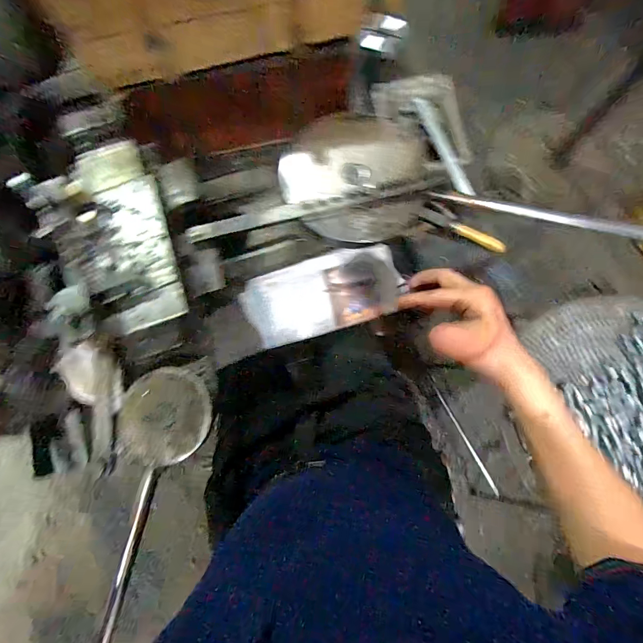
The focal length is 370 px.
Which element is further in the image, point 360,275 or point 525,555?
point 360,275

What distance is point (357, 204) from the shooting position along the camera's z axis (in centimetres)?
47.9

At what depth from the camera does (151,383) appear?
0.40m

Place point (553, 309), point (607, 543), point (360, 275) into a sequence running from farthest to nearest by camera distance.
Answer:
point (553, 309) → point (360, 275) → point (607, 543)

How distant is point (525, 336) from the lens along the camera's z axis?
2.116 feet

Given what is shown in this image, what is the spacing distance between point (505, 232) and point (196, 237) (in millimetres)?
526

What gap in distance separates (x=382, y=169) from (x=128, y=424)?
0.45m

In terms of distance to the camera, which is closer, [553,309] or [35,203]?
[35,203]

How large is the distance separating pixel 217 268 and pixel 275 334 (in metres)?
0.16

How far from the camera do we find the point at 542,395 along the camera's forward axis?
1.077 ft

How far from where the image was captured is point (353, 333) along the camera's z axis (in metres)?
0.64

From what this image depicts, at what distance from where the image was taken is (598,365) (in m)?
0.62

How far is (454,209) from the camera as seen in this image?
599mm

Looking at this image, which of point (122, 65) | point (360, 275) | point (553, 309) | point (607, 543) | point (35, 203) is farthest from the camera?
point (553, 309)

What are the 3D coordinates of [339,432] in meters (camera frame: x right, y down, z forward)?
(0.026, 0.163, 0.547)

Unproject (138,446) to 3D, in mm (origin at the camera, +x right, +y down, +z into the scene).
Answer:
(-196, 134, 397)

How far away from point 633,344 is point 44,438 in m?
0.97

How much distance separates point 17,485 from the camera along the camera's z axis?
21.20 inches

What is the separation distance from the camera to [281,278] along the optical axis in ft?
1.88

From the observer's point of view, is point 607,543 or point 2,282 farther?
point 2,282

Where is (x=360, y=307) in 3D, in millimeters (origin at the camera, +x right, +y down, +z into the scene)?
(63, -23, 595)

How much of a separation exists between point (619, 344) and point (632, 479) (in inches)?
8.41

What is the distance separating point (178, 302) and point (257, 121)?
1.106 feet
